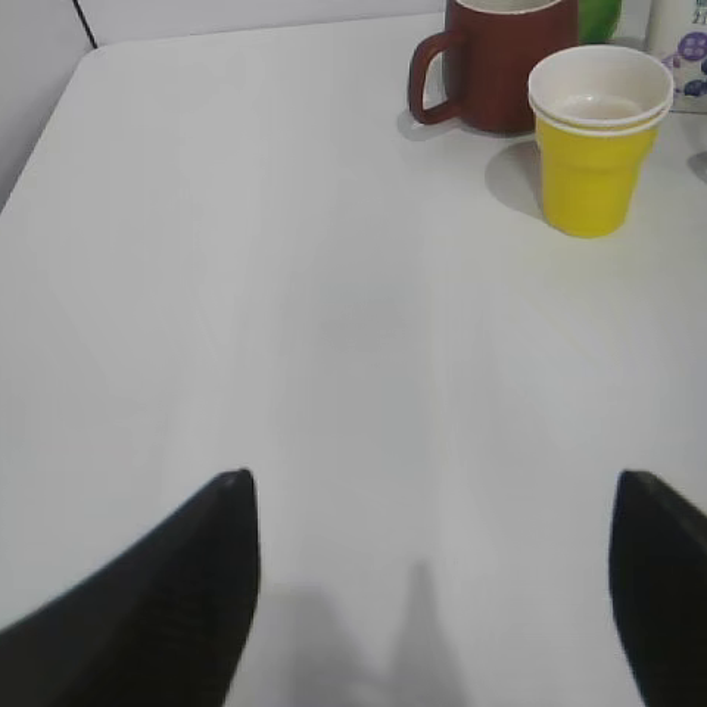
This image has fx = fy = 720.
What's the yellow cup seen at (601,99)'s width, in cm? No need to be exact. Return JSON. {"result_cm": 6}
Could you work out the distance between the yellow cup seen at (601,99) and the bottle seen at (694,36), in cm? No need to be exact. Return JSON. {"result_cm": 10}
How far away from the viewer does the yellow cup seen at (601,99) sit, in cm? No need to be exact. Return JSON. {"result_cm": 40}
